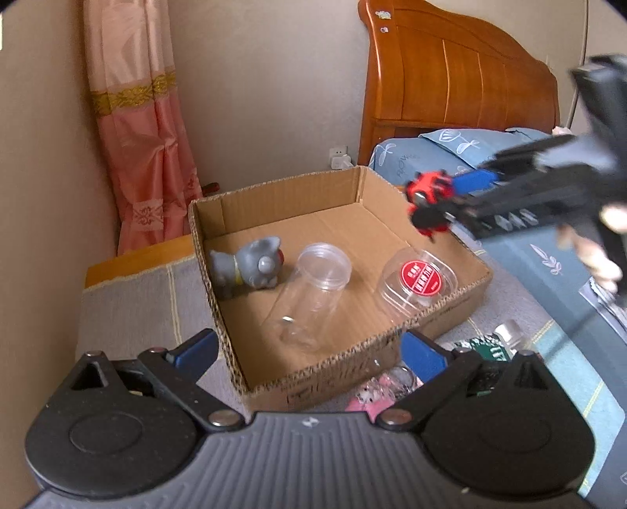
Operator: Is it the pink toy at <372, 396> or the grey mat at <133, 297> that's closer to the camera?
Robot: The pink toy is nearer.
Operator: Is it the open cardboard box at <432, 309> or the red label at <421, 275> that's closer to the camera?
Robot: The open cardboard box is nearer.
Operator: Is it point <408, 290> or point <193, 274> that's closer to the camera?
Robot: Point <408, 290> is nearer.
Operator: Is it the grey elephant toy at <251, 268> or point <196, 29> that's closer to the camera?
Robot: The grey elephant toy at <251, 268> is nearer.
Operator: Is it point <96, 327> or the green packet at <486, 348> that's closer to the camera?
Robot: The green packet at <486, 348> is nearer.
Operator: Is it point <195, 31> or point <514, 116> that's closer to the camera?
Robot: Point <195, 31> is nearer.
